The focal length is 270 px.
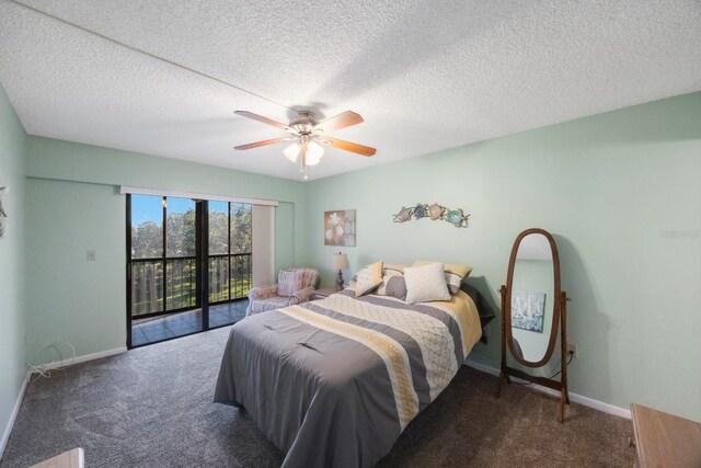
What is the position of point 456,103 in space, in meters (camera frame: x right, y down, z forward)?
(0.79, -0.98, 2.04)

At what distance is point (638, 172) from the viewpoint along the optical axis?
81.6 inches

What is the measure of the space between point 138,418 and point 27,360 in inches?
65.6

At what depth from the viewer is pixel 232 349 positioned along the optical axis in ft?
6.89

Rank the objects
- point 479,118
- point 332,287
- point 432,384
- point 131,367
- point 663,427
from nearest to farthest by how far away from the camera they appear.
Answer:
1. point 663,427
2. point 432,384
3. point 479,118
4. point 131,367
5. point 332,287

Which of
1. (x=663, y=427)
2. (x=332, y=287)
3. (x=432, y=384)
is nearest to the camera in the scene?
(x=663, y=427)

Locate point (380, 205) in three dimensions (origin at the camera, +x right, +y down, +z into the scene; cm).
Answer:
(42, -40, 379)

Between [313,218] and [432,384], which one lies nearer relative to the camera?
[432,384]

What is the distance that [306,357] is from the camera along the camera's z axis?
1602 mm

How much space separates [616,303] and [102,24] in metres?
3.71

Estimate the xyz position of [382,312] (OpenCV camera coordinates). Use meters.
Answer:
(0.28, 0.69, 2.37)

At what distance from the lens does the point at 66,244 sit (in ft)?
9.45

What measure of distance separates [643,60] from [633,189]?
3.28 feet

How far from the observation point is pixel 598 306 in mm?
2232

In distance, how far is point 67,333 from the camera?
2885 mm

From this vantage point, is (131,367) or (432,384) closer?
(432,384)

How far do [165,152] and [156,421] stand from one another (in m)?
2.78

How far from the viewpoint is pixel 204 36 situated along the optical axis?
1.34 meters

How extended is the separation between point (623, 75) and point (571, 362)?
2.20 m

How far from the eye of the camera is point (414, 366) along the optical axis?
1.76 meters

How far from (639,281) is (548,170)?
109cm

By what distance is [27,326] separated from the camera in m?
2.68
